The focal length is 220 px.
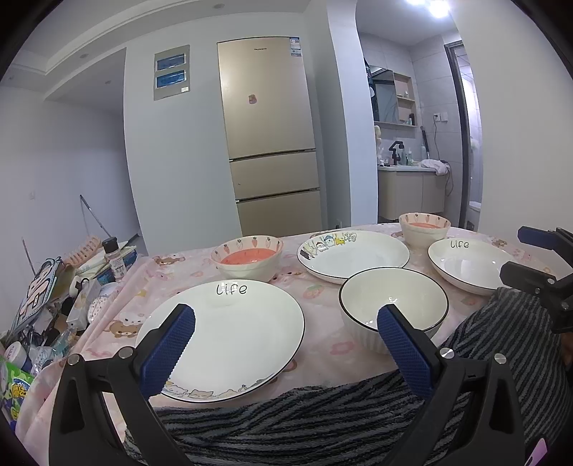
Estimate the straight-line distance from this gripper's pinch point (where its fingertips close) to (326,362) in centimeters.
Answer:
12.4

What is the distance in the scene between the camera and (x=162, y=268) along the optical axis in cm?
44.0

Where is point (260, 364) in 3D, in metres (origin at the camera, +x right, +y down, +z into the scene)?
(-0.027, 0.129, 0.205)

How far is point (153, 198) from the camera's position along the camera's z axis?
1.614 metres

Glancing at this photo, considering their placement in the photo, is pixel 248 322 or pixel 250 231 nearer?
pixel 248 322

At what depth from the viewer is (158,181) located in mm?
1576

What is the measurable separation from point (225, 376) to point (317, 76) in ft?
6.623

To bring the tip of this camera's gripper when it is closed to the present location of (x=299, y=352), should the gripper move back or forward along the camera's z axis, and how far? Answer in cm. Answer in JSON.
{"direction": "forward", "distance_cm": 9.0}

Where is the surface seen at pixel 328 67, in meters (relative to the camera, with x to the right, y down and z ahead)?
(0.316, -1.315, 1.252)

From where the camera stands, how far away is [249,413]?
130mm

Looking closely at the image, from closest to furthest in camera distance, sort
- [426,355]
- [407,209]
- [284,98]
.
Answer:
[426,355] < [284,98] < [407,209]

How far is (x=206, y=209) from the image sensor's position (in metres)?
1.763

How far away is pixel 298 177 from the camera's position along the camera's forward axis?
1.298 meters

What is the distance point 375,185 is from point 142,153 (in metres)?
1.900

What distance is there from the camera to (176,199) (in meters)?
1.668

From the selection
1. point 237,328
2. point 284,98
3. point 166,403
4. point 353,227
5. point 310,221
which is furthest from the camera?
point 310,221

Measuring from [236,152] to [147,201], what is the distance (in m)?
1.019

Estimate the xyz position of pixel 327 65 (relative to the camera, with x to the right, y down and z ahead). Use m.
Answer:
(0.313, -1.326, 1.245)

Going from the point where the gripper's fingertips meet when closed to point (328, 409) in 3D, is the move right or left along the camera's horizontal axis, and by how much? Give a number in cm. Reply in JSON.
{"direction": "right", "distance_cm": 3.0}

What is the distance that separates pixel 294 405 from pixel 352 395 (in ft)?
0.149

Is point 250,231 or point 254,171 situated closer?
point 254,171

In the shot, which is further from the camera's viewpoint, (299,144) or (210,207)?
(210,207)

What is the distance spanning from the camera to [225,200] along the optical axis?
1771 millimetres

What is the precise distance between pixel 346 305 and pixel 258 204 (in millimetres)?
1149

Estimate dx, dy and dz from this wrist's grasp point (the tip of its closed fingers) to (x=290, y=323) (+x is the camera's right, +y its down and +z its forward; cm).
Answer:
(0.5, 6.1, 11.6)

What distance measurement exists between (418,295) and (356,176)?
137.5 cm

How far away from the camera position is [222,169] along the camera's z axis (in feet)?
5.480
